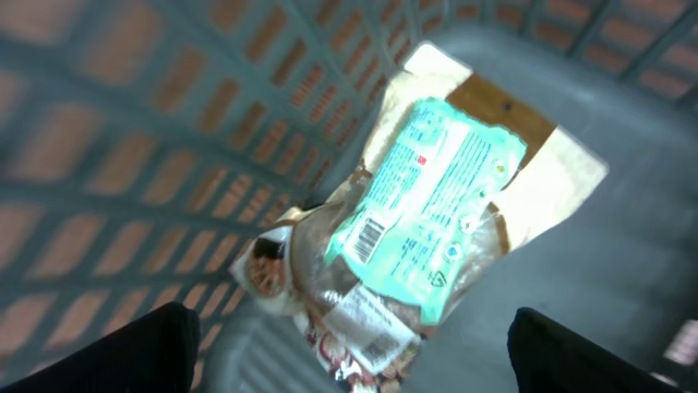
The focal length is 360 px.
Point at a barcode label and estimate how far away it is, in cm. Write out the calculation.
Position in the image: (372, 230)
Endpoints: (357, 257), (376, 221)
Span in the image = sqrt((376 - 357)^2 + (257 - 221)^2) = 41 px
True span: about 2.3 cm
Depth = focal length * true span / span in the image = 360 * 2.3 / 41 = 20.2 cm
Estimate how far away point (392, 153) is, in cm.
21.6
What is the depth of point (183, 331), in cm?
9.4
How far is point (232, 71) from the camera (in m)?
0.144
